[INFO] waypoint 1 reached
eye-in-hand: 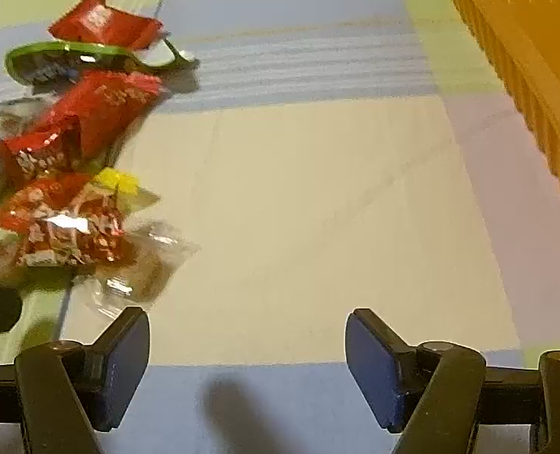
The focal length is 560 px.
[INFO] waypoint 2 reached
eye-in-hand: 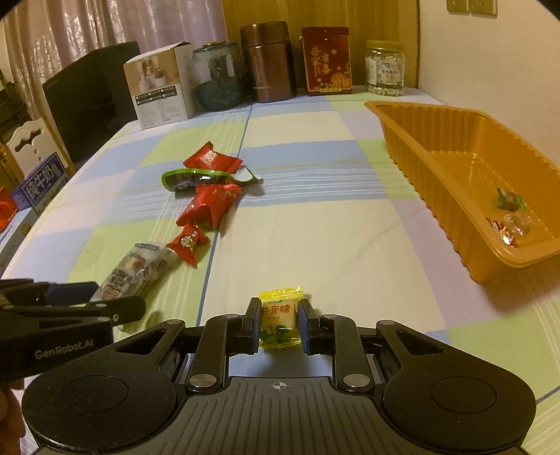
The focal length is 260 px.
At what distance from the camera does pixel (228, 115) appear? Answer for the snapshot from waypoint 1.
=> approximately 289 millimeters
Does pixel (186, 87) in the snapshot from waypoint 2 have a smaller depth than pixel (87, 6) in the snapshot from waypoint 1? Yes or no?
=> no
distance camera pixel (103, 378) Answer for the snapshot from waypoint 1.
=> approximately 94 millimeters
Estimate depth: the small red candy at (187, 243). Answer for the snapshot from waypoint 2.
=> approximately 224 millimeters
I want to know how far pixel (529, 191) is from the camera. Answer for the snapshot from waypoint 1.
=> approximately 230 millimeters
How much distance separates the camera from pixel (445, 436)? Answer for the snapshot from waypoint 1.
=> approximately 71 millimeters
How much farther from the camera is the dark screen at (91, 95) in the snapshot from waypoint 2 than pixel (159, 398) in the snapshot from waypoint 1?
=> 405 millimeters
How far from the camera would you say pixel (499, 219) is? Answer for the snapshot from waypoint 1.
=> approximately 222 millimeters
